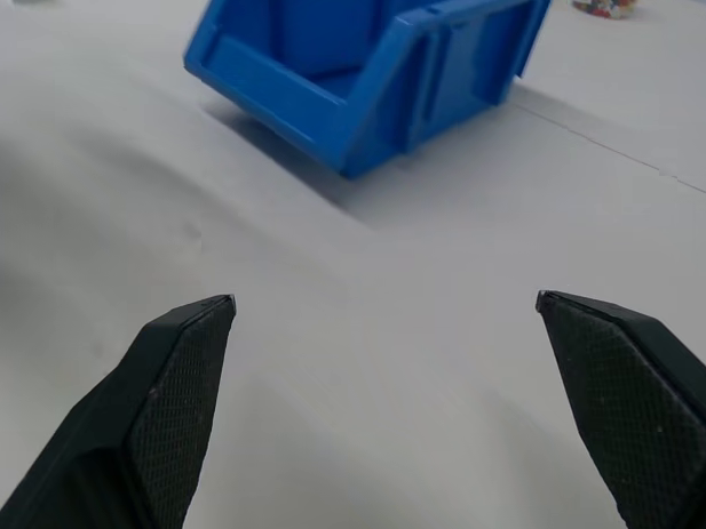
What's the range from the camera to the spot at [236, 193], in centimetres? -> About 22cm
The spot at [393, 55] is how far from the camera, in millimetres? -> About 187mm
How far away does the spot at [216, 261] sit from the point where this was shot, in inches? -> About 7in
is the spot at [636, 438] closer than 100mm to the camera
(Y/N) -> Y
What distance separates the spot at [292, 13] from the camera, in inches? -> About 10in
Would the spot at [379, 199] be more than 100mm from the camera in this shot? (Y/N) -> Y
